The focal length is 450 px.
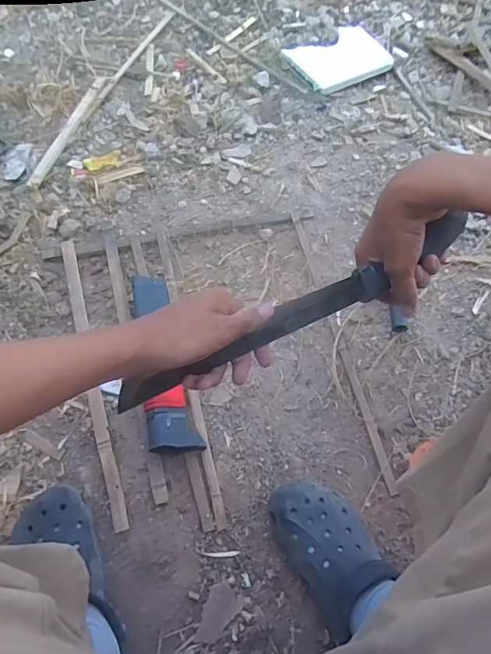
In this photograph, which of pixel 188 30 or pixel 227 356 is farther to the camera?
pixel 188 30

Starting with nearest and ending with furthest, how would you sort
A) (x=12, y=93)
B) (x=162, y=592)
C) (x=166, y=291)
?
1. (x=162, y=592)
2. (x=166, y=291)
3. (x=12, y=93)

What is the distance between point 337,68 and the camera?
1075 millimetres

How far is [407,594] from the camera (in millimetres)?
366

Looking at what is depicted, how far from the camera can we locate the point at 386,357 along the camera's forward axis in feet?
2.48

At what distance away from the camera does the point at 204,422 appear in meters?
0.70

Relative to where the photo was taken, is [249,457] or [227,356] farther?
[249,457]

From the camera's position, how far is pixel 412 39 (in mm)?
1132

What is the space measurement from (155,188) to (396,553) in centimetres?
76.5

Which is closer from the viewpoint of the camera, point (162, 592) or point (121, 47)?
point (162, 592)

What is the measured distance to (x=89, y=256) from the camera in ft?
2.74

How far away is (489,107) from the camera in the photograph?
105.8 cm

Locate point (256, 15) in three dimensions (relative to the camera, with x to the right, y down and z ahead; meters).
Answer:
(0.028, -0.772, 1.129)

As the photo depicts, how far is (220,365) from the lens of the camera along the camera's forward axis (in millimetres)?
446

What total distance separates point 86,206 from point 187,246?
21.1 centimetres

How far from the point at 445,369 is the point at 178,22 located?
40.56 inches

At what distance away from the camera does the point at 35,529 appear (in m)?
0.57

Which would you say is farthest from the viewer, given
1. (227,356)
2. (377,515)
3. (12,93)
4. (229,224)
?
(12,93)

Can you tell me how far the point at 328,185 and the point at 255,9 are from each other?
562mm

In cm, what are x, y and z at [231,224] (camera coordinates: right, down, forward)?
(-2.7, -19.3, 85.5)

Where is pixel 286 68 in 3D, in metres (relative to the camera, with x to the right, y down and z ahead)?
(0.095, -0.601, 1.058)

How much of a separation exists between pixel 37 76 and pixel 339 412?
0.96 m

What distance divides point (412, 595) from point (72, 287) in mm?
653
